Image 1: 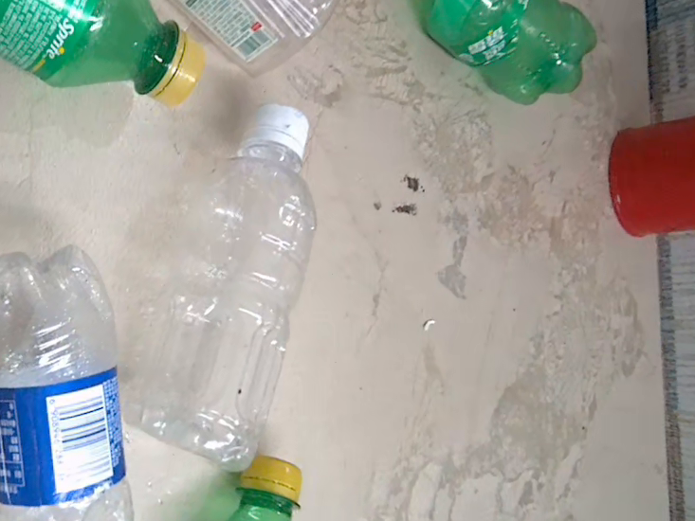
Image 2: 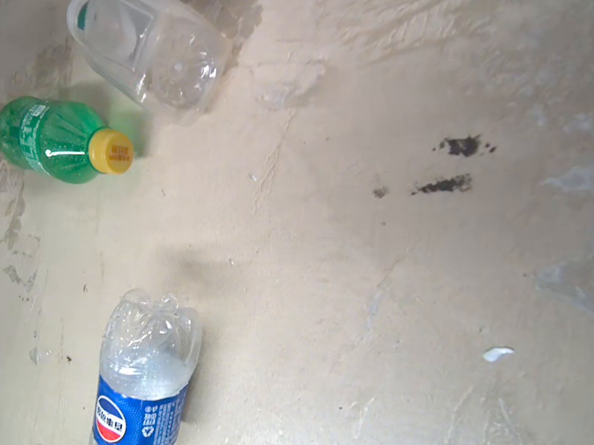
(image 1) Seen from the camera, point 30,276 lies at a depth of 8.0 in.
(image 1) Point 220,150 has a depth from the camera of 13.6 in.
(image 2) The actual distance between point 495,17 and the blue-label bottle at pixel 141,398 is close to 9.8 in.
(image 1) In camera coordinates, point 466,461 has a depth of 19.3 in.
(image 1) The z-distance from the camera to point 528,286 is 22.4 in.
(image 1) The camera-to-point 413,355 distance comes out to 18.0 in.
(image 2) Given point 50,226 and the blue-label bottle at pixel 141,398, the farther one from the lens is point 50,226.
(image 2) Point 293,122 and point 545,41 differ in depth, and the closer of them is point 545,41.
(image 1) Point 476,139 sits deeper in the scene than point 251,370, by 10.0 in.
